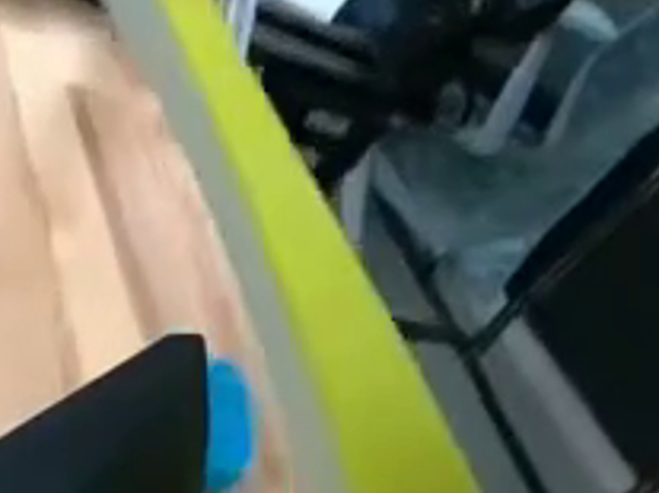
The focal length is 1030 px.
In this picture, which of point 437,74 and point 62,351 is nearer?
point 62,351

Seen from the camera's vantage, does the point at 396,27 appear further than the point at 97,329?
Yes

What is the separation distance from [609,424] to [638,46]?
874mm

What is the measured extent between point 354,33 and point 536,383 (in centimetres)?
172.7

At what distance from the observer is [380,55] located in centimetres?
87.4

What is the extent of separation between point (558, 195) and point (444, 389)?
0.540m

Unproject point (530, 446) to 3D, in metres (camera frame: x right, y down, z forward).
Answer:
(0.454, 0.450, 2.318)

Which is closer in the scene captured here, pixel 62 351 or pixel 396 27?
pixel 62 351

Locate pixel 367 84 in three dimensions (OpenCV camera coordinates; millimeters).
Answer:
(32, -133, 840)

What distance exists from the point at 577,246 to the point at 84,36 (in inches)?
77.32

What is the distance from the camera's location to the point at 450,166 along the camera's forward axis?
2541mm

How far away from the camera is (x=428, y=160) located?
2562 millimetres

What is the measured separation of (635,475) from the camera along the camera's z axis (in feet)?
7.641

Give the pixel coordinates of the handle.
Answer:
(300,300)

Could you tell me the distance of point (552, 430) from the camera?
93.91 inches

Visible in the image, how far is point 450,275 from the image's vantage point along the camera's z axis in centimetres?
259.4

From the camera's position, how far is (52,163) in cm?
55.0

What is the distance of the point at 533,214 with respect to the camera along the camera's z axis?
2.468 m
